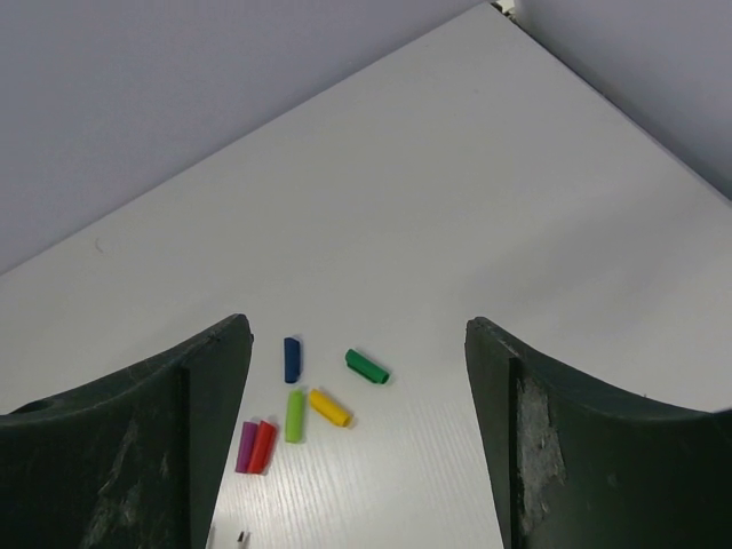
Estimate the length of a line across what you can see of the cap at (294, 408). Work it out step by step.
True span ≈ 4.3 cm
Edges: (293, 443), (296, 389)
Span in the image = sqrt((296 - 293)^2 + (443 - 389)^2) = 54 px
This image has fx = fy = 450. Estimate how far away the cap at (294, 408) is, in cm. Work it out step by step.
Depth = focal length * true span / span in the image = 450 * 4.3 / 54 = 35.8 cm
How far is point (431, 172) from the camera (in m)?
0.467
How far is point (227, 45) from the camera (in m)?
0.537
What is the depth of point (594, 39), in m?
0.473
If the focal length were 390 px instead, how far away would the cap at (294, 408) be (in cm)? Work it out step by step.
Depth = focal length * true span / span in the image = 390 * 4.3 / 54 = 31.1 cm
